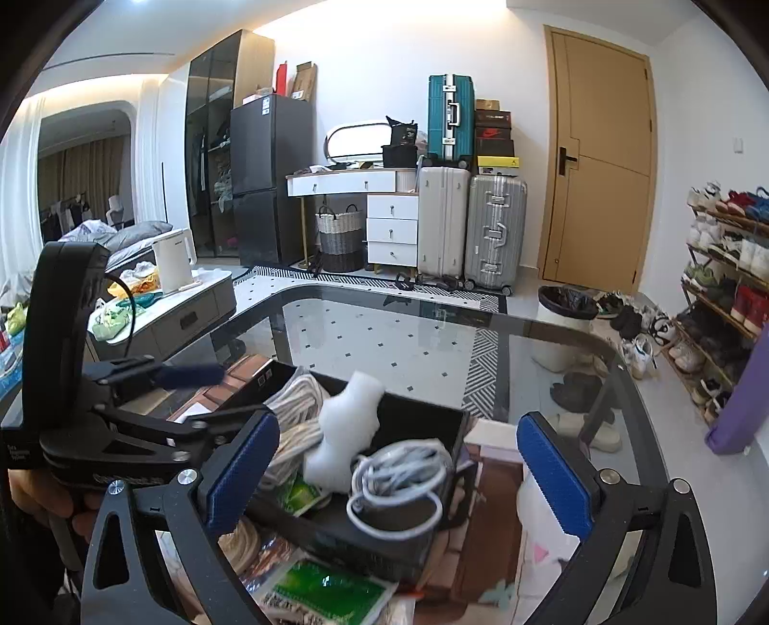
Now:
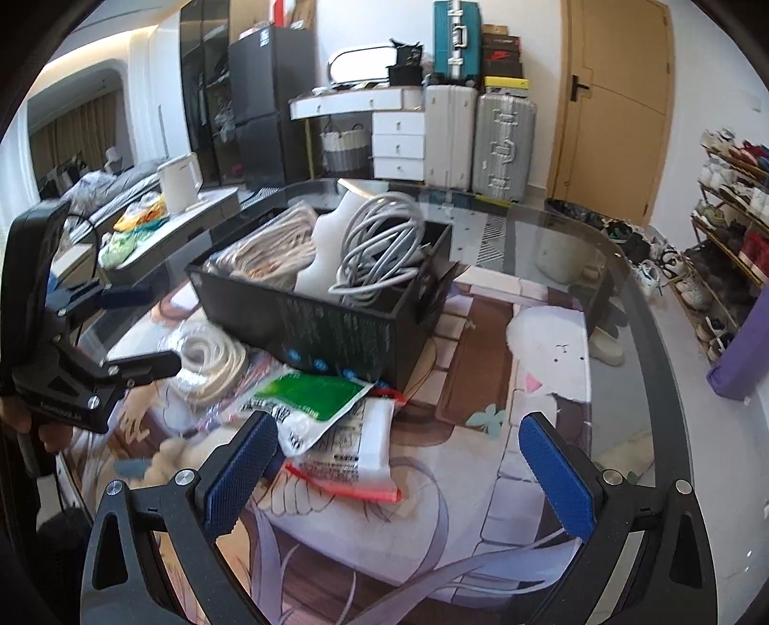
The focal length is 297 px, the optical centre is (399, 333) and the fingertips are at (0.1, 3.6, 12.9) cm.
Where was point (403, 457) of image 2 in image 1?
out of view
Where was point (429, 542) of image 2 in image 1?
out of view
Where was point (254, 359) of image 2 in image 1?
[266, 541]
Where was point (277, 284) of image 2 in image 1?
[283, 468]
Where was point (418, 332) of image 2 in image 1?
[434, 537]
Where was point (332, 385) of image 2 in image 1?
[355, 588]
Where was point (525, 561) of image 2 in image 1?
out of view
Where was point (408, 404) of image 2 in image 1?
[424, 591]
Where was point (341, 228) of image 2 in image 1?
[351, 422]
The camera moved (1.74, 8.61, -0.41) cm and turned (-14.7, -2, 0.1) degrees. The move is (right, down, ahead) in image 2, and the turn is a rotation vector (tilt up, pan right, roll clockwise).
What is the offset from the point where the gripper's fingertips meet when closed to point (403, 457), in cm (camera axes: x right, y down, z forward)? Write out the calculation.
In image 1: out of view, so can't triangulate
Estimated depth ≈ 16.1 cm
Right of the camera ≈ 0.2 cm
Down from the camera ≈ 7.2 cm
Offset = (right, down, depth) − fingertips = (0.2, 7.2, 16.1) − (0.1, 3.6, 12.9) = (0.1, 3.6, 3.2) cm
If I closed now, would that point be between the fingertips? no
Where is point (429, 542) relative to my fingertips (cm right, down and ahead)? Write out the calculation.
In image 1: out of view, so can't triangulate
Estimated depth ≈ 12.4 cm
Right of the camera ≈ 1.5 cm
Down from the camera ≈ 10.7 cm
Offset = (right, down, depth) − fingertips = (1.5, 10.7, 12.4) − (0.1, 3.6, 12.9) = (1.4, 7.1, -0.5) cm
If I closed now, would that point be between the fingertips? no
